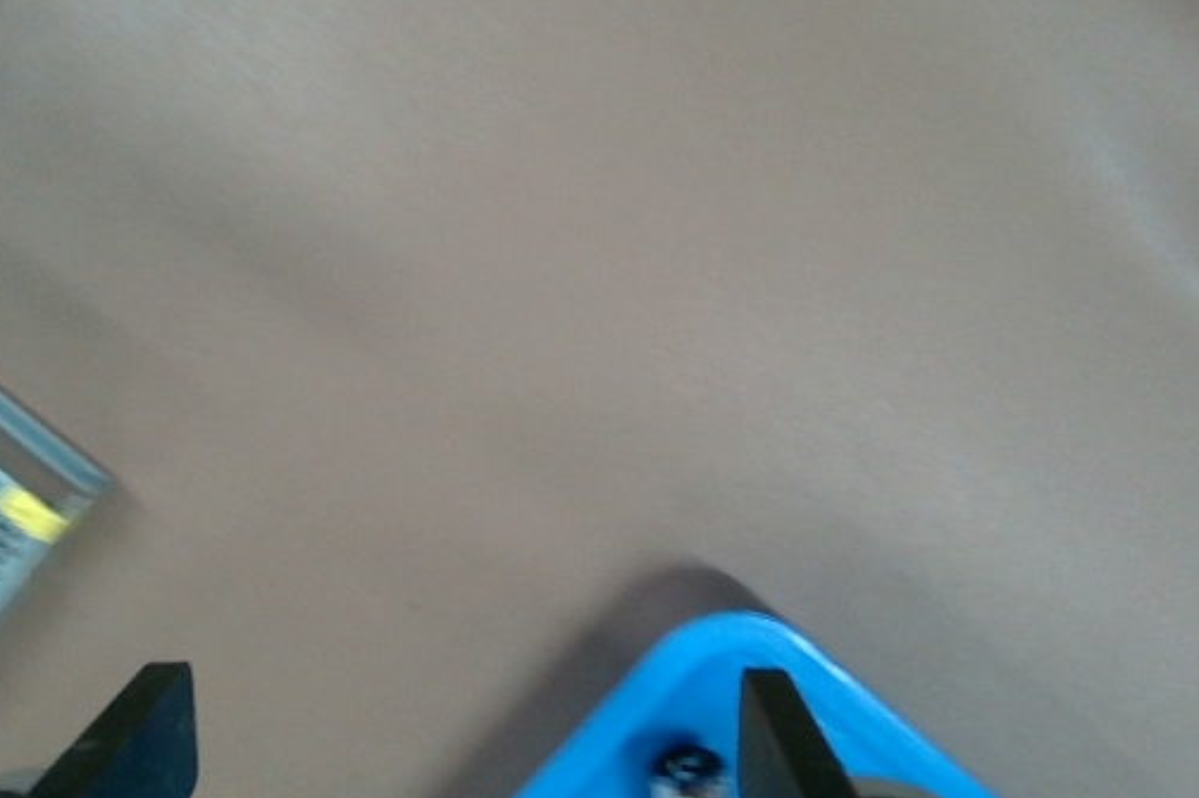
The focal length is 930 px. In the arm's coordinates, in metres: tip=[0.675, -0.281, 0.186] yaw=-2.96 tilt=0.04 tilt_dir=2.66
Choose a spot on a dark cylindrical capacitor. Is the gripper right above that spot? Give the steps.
Dark cylindrical capacitor: at (690, 780)
Where the gripper would land: (481, 475)
Error right in the picture ≈ 0.076 m
Error up in the picture ≈ -0.114 m
Picture right, in the arm's axes = (cos(yaw), sin(yaw)) = (cos(-2.96), sin(-2.96)) = (-0.984, -0.181)
Picture up, in the arm's axes = (-sin(yaw), cos(yaw)) = (0.181, -0.984)
Move = error right × picture right + error up × picture up = 0.076 × (-0.984, -0.181) + (-0.114) × (0.181, -0.984) = (-0.095, 0.098) m
Target = tip + move = (0.675, -0.281) + (-0.095, 0.098) = (0.580, -0.183) m
Length of the move = √((-0.095)² + 0.098²) = 0.136 m
Lined up (within 0.02 m)? 0.136 ≥ 0.02, so no
